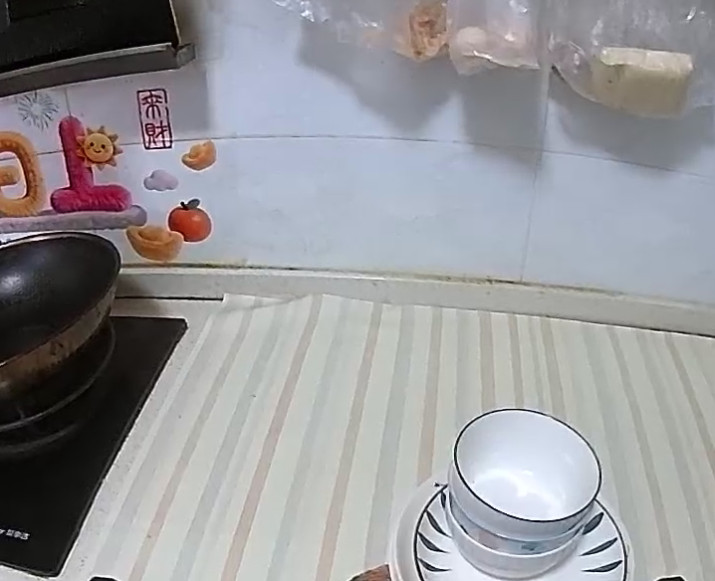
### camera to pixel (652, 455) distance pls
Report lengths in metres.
Somewhere near 0.585 metres.

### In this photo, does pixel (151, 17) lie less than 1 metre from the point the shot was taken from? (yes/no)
yes

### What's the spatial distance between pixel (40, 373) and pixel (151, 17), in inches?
Around 14.7 inches, point to point.

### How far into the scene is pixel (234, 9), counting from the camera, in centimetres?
Estimated at 64.1 centimetres.

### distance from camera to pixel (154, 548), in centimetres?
About 49.4 centimetres from the camera.

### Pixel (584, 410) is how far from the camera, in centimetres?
It's 64.5 centimetres away.

